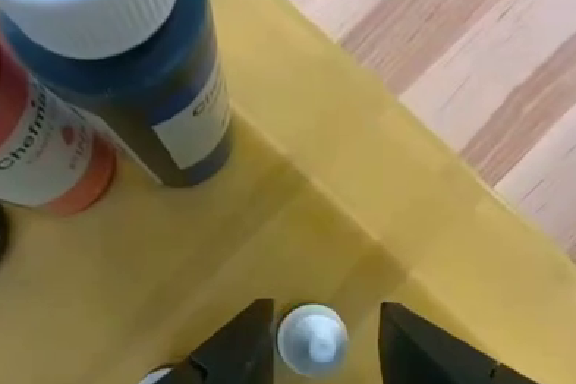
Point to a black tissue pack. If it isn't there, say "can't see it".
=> can't see it
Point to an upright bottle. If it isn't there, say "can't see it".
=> (312,339)
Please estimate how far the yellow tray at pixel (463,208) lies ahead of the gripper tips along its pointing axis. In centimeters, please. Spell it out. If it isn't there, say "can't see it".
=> Six centimetres
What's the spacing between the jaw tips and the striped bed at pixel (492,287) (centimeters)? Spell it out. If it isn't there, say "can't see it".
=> can't see it
